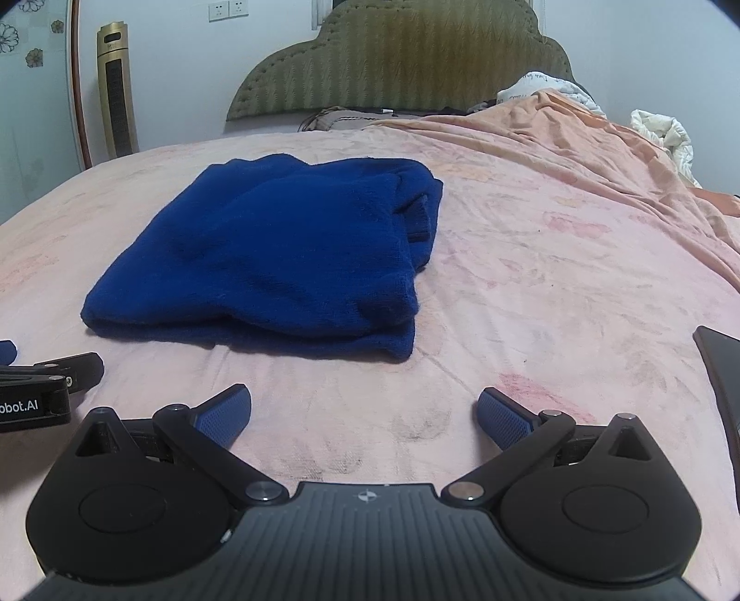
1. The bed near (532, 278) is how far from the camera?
22.7 cm
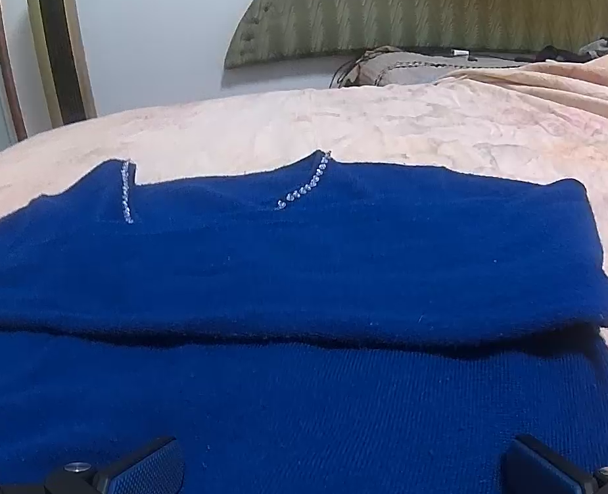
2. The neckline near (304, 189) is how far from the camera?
32.1 cm
